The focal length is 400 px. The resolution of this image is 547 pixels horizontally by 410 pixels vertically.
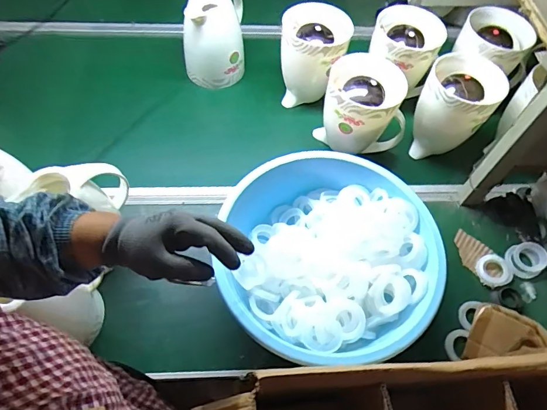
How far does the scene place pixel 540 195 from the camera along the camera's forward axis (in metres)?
0.828

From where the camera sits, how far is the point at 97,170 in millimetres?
639

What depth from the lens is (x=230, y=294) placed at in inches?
23.82

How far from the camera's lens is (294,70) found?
3.007 ft

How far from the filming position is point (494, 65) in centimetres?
85.0

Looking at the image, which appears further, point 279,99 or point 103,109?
point 103,109

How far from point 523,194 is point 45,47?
132.9 cm

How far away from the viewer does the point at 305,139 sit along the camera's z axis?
964mm

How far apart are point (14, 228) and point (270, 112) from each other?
0.684 meters

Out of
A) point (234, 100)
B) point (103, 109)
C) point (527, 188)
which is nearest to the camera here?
point (527, 188)

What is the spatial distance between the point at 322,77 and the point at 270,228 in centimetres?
37.9

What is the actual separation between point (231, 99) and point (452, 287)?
0.670 m

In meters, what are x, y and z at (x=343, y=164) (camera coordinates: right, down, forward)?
(0.130, -0.074, 0.745)

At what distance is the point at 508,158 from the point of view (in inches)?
28.90

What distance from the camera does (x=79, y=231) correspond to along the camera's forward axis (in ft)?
1.381

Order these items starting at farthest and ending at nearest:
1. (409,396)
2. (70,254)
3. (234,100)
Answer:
(234,100) > (409,396) > (70,254)

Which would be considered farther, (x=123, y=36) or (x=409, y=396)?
(x=123, y=36)

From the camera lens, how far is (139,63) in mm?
1144

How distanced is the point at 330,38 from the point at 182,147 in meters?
0.499

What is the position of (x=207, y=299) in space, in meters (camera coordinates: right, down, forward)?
(-0.120, 0.173, 0.733)

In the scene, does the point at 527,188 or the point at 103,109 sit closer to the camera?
the point at 527,188

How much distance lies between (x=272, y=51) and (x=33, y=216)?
79.8 cm

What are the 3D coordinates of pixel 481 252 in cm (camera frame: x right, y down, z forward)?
(41.5, 9.5, 80.1)
